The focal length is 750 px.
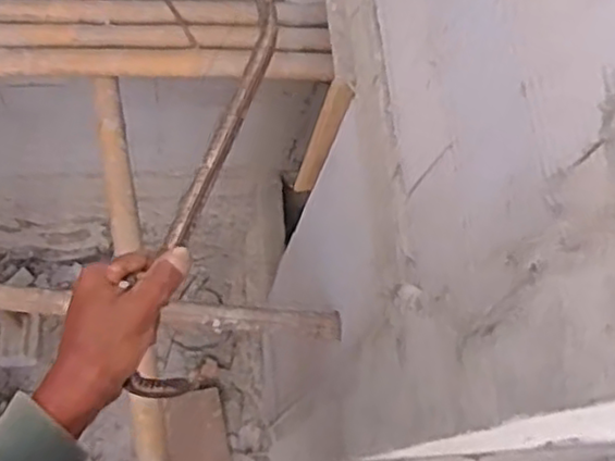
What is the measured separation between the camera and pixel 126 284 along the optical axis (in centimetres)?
51.9

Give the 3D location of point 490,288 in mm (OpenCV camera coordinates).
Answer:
(203, 63, 888)

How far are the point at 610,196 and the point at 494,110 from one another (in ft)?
0.834

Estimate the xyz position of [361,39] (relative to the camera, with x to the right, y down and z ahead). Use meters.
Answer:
(0.098, -0.355, 1.382)

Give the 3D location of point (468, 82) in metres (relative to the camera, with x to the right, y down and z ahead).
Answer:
(0.198, -0.187, 0.954)

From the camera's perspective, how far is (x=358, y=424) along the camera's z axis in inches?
58.53

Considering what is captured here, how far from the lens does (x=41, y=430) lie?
1.521 feet

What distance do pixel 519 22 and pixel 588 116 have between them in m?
0.178

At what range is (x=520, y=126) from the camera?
81.1 cm

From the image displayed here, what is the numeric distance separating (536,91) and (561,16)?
8.3 centimetres

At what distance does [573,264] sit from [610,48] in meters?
0.191

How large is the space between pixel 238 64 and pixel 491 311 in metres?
1.186

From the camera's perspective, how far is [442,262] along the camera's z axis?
1.049m

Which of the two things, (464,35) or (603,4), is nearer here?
(603,4)

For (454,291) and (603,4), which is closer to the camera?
(603,4)

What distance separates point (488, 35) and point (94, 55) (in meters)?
1.150

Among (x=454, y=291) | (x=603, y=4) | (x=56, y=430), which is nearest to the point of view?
(x=56, y=430)

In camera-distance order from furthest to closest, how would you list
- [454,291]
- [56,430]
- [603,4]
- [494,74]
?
[454,291]
[494,74]
[603,4]
[56,430]

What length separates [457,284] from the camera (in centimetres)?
99.1

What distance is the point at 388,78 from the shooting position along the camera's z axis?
1.262 metres

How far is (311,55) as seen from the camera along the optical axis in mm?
1958

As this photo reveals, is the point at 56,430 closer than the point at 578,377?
Yes

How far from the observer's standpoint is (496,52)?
861 mm
